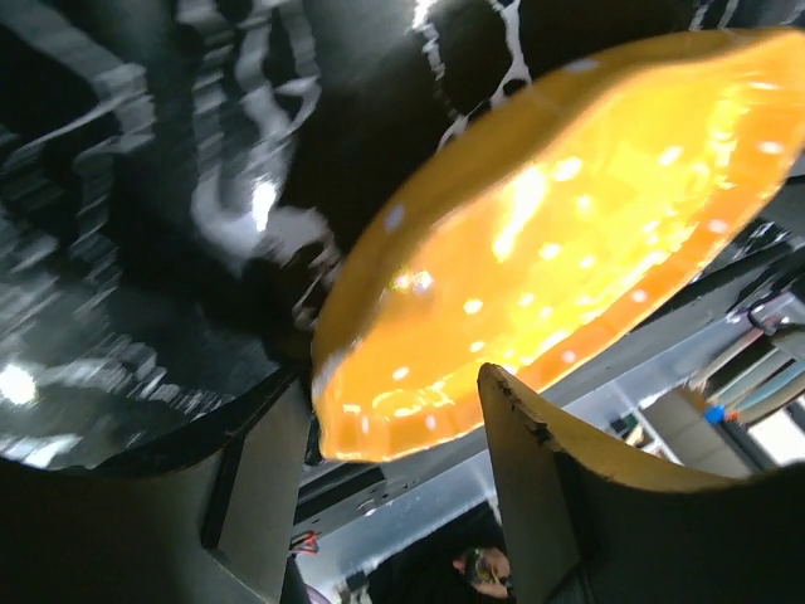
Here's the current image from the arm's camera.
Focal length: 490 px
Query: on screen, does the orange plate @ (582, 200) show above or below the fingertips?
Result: above
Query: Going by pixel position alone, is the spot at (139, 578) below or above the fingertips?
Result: below
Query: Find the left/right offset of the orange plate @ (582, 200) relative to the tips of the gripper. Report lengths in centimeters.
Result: right 5.6 centimeters
